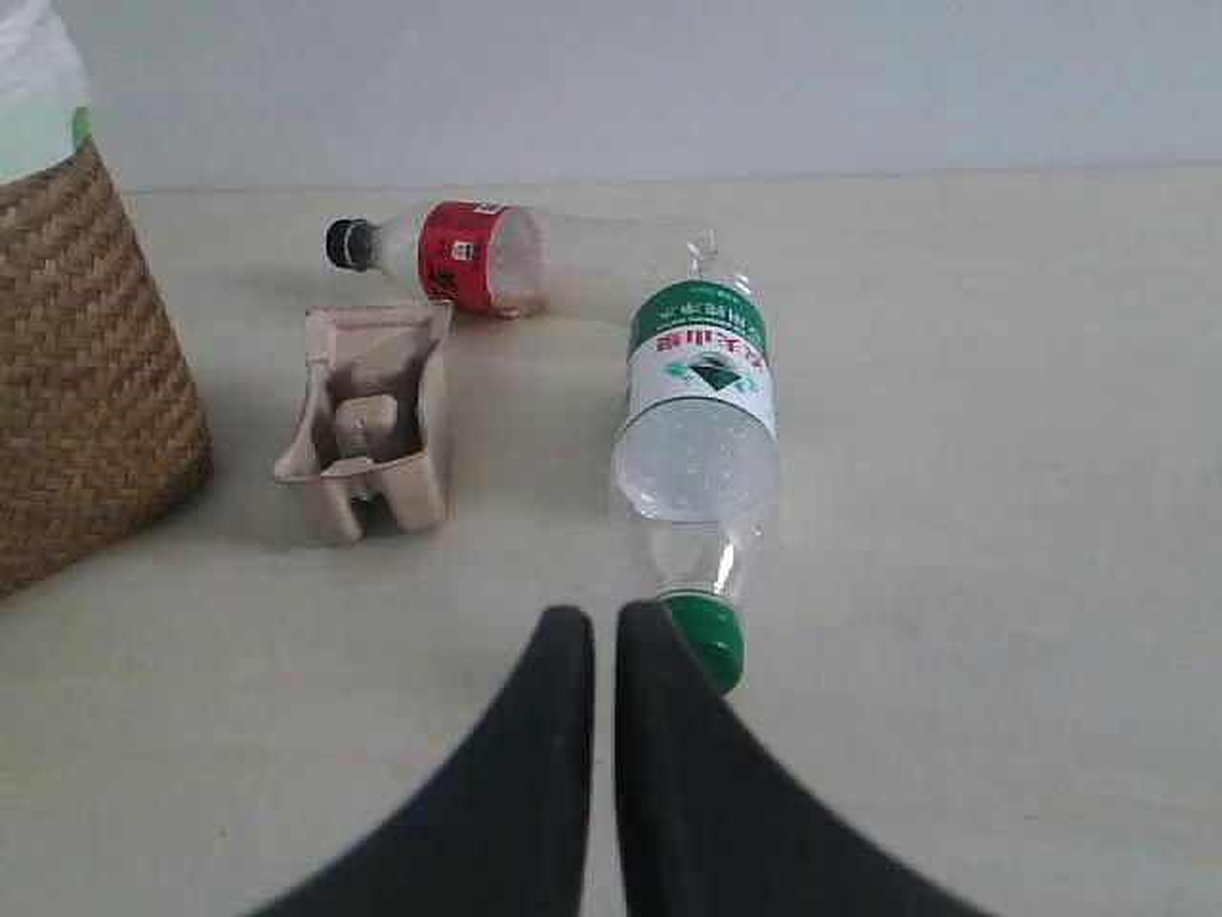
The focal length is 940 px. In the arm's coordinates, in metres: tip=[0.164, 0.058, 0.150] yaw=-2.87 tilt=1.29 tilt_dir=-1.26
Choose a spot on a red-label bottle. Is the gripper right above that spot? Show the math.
Red-label bottle: at (518, 258)
Going straight down, the gripper lands: below the image
Error right in the image ≈ -0.063 m
Error up in the image ≈ 0.386 m
Image right, in the arm's axes = (cos(yaw), sin(yaw)) = (cos(-2.87), sin(-2.87)) = (-0.963, -0.268)
Image up, in the arm's axes = (-sin(yaw), cos(yaw)) = (0.268, -0.963)
Move = error right * image right + error up * image up = -0.063 * (-0.963, -0.268) + 0.386 * (0.268, -0.963) = (0.164, -0.355) m
Goal = tip + move = (0.164, 0.058) + (0.164, -0.355) = (0.328, -0.297) m
Distance to move = sqrt(0.164^2 + (-0.355)^2) = 0.391 m
Lined up (within 0.02 m)? 0.391 >= 0.02, so no
